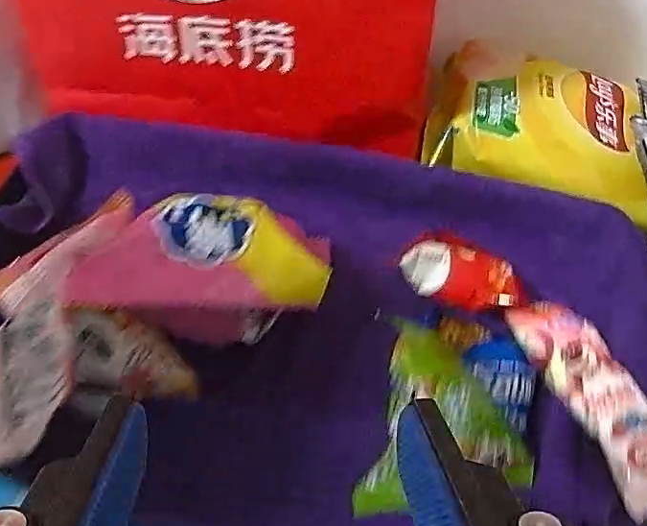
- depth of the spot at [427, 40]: 10.0 in
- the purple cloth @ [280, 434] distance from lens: 9.4 in
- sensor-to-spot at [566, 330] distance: 9.4 in
